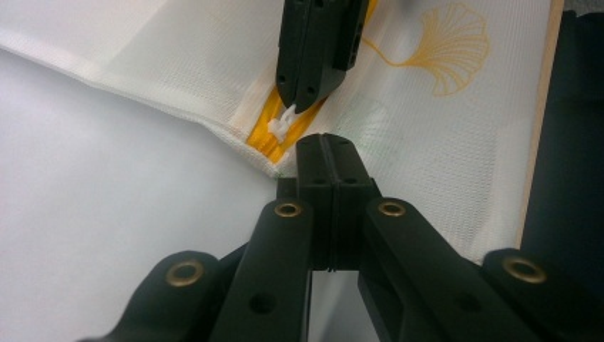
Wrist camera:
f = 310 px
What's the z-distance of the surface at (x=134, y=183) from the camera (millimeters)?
Roughly 118 mm from the viewpoint.
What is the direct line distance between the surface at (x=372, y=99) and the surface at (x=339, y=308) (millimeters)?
Estimated: 83 mm.
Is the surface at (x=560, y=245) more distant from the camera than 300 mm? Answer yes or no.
no
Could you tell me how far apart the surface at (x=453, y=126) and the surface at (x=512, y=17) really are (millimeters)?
The distance is about 70 mm.
